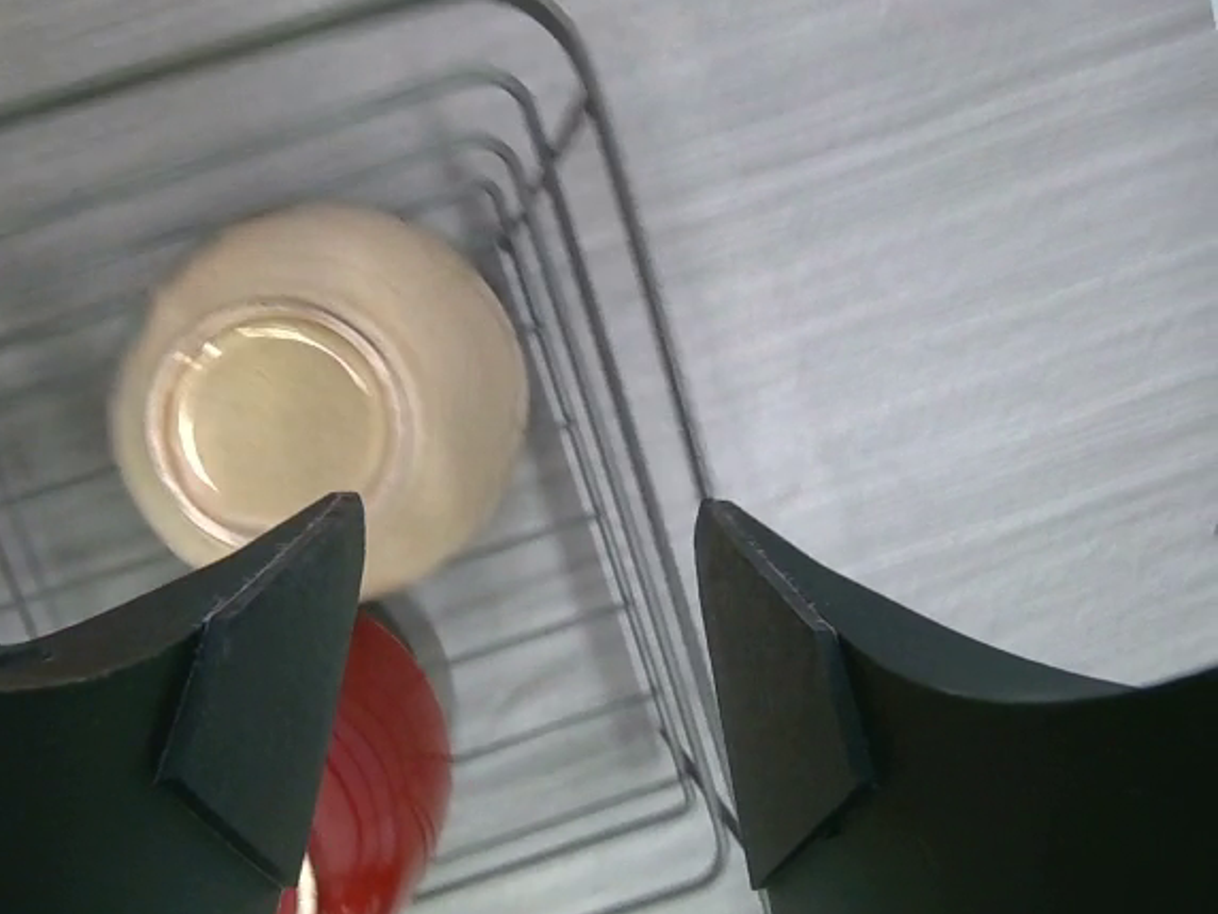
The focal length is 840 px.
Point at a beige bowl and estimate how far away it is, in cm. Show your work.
Position in the image: (326, 352)
Edges: (123, 360), (522, 430)
Apparent size = sqrt((522 - 123)**2 + (430 - 360)**2) = 405 px
Actual size ~ 9.3 cm
Distance from the camera = focal length * actual size / apparent size = 840 * 9.3 / 405 = 19.3 cm
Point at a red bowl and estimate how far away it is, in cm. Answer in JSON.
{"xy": [388, 772], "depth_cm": 21.4}
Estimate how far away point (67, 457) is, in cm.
26.8
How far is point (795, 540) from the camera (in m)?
0.283
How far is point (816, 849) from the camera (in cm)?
8.5
